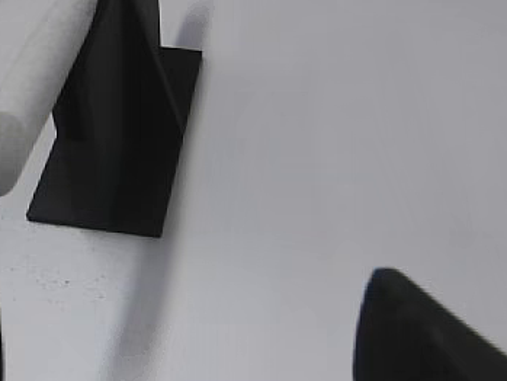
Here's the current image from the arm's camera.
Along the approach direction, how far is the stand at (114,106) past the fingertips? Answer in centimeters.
26.0 cm.
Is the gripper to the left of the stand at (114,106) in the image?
No.
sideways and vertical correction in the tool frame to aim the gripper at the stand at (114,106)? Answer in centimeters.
Left: 3.2 cm; down: 4.7 cm.
